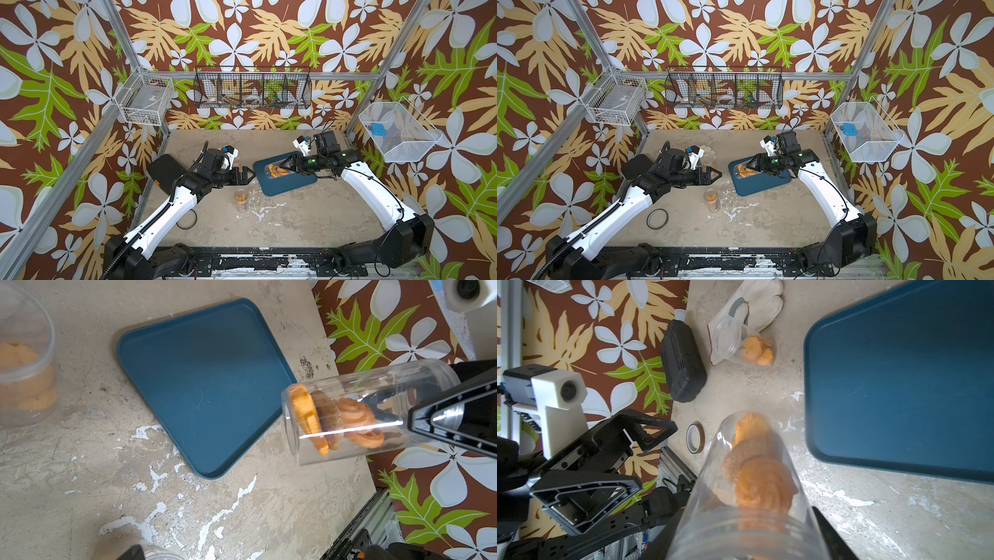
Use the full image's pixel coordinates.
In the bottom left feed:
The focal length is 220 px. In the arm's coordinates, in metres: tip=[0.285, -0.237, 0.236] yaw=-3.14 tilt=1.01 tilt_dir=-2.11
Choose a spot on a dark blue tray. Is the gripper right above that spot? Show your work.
Dark blue tray: pixel (207, 374)
Where the gripper would land: (133, 533)
Gap right in the picture: about 0.068 m
Gap up in the picture: about 0.223 m
Picture right, in the arm's axes = (cos(yaw), sin(yaw)) = (cos(-3.14), sin(-3.14)) = (-1.000, -0.002)
Picture up, in the arm's axes = (-sin(yaw), cos(yaw)) = (0.002, -1.000)
Move = gap right * picture right + gap up * picture up = 0.068 * (-1.000, -0.002) + 0.223 * (0.002, -1.000) = (-0.068, -0.223) m
Target = tip + move = (0.285, -0.237) + (-0.068, -0.223) = (0.217, -0.460) m
Distance to move = sqrt((-0.068)^2 + (-0.223)^2) = 0.233 m
Lined up (within 0.02 m)? 0.233 >= 0.02, so no
